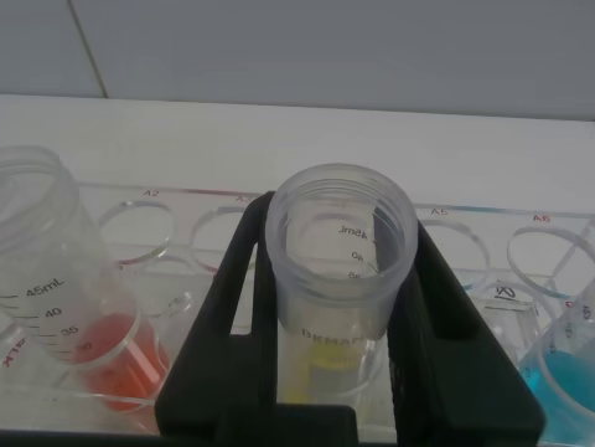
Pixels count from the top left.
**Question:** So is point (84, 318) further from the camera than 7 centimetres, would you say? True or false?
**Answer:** True

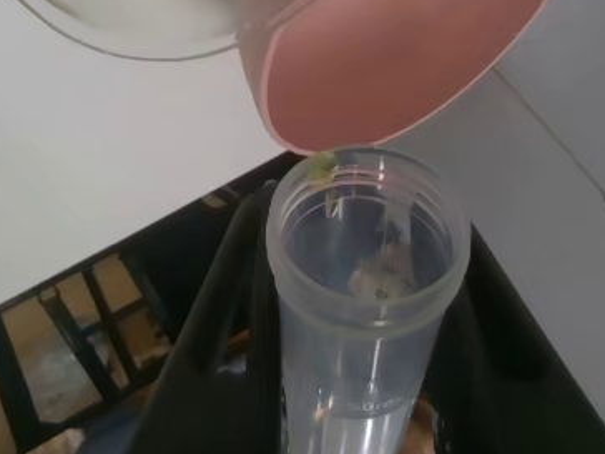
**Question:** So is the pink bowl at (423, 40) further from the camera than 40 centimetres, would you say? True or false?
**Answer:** False

